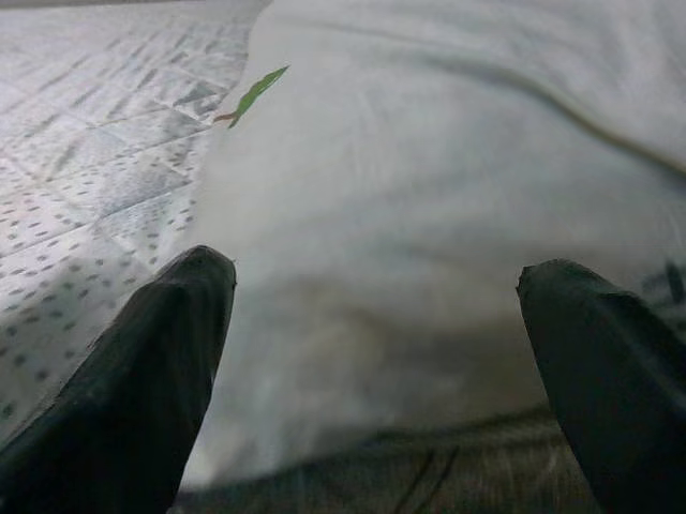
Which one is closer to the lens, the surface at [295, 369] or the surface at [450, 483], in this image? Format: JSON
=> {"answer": "surface at [295, 369]"}
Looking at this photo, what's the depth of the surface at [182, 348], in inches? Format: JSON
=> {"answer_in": 2.9}
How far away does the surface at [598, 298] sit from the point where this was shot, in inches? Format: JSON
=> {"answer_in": 3.0}
